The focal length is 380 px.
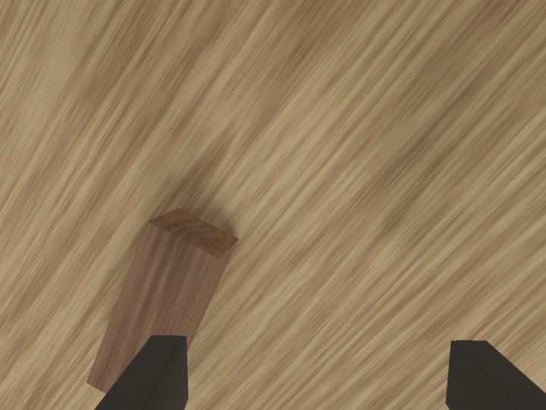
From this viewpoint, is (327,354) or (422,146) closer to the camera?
(422,146)

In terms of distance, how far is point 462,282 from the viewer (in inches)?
5.71

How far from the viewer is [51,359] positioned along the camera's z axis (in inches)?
7.47

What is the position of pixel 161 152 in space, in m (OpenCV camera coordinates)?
(-0.046, -0.021, 0.159)

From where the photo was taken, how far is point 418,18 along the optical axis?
5.20 inches

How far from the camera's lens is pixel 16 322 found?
190 millimetres

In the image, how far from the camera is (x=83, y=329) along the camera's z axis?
0.183 meters

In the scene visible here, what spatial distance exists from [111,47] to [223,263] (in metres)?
0.097

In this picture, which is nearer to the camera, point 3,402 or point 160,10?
point 160,10

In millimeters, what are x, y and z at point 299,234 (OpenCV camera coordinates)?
(11, 12, 154)

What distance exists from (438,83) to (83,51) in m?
0.139

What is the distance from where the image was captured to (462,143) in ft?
0.448

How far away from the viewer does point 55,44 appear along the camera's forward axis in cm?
15.9

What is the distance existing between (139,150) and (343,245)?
3.63 inches

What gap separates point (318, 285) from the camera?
0.156 metres

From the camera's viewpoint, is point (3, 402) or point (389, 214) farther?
point (3, 402)

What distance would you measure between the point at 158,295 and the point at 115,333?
0.025 metres
